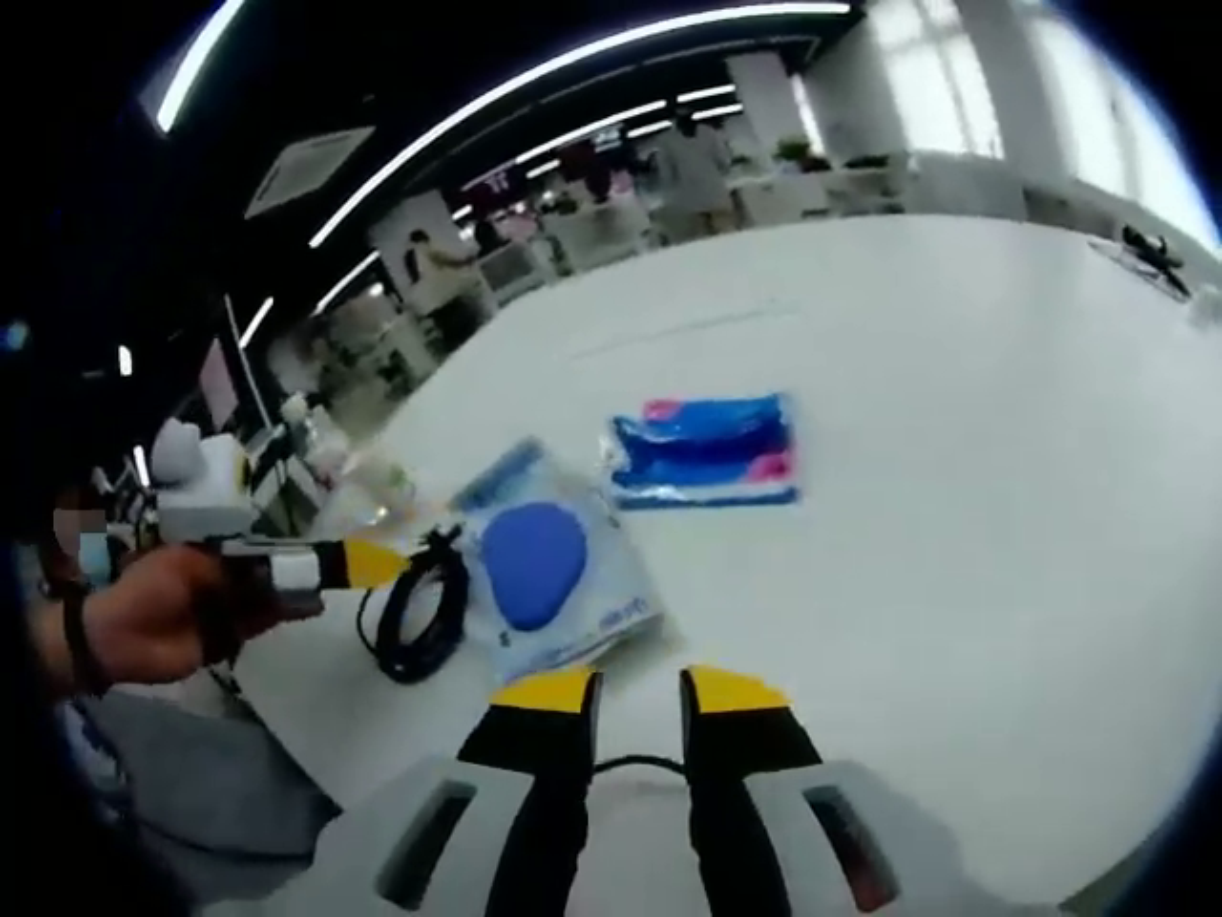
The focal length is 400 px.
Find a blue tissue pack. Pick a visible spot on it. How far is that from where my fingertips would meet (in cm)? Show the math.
Where the fingertips would meet: pixel (662, 641), depth ≈ 12.8 cm
Blue tissue pack: pixel (715, 449), depth ≈ 26.7 cm
Forward = object depth - fingertip depth = 26.7 - 12.8 = 13.9 cm
Right of the fingertips ≈ 4.7 cm
Down from the fingertips ≈ -7.4 cm
Total distance = sqrt(forward^2 + right^2 + down^2) = sqrt(13.9^2 + 4.7^2 + (-7.4)^2) = 16.4 cm
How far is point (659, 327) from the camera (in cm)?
51.1
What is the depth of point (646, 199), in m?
2.447
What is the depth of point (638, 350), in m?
0.477
